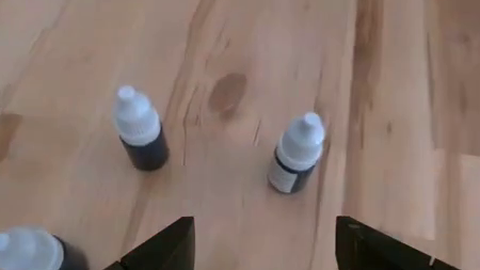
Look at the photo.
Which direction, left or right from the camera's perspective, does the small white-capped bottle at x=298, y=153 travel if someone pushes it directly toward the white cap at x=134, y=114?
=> Left
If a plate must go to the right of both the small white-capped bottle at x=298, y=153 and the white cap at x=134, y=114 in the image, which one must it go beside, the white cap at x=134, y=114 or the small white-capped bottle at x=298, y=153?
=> The small white-capped bottle
